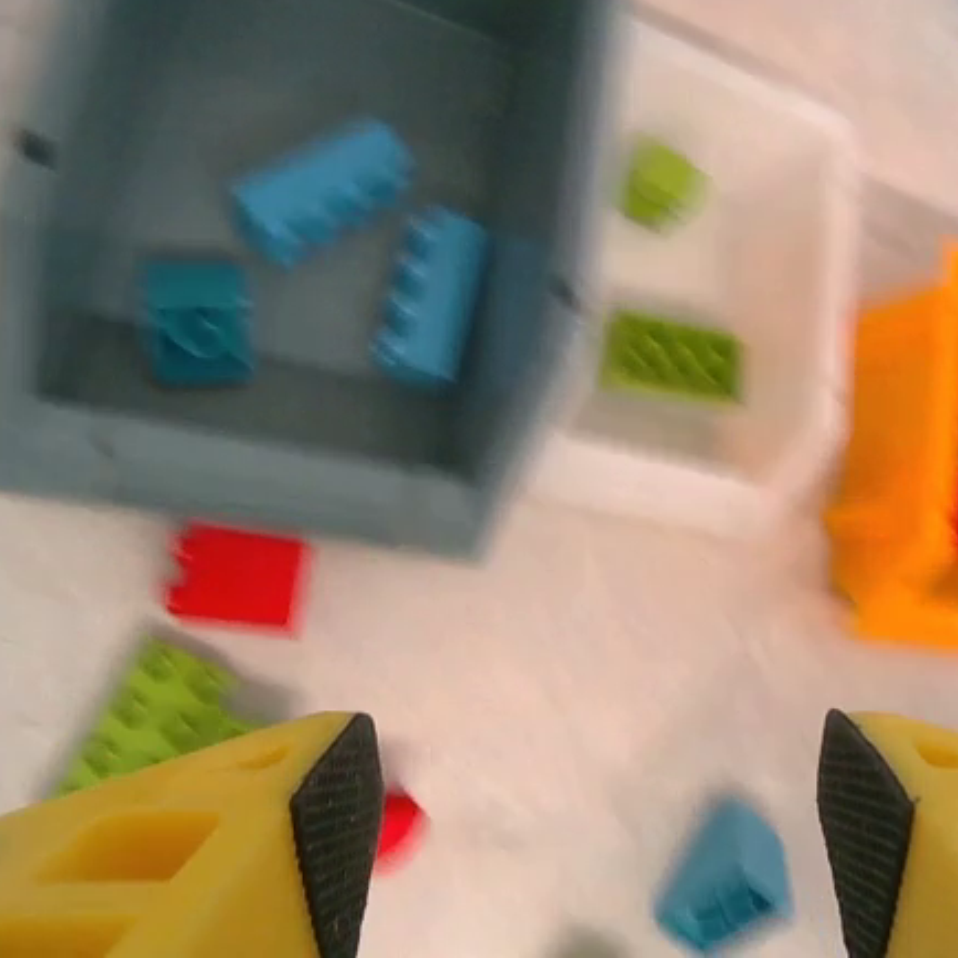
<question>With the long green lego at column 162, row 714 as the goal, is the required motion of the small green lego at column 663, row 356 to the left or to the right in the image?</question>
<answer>left</answer>
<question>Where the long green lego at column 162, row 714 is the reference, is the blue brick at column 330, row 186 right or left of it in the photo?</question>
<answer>right</answer>
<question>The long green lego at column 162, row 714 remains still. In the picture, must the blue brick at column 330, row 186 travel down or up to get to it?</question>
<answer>down</answer>
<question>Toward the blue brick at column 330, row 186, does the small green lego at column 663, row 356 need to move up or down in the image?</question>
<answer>up</answer>
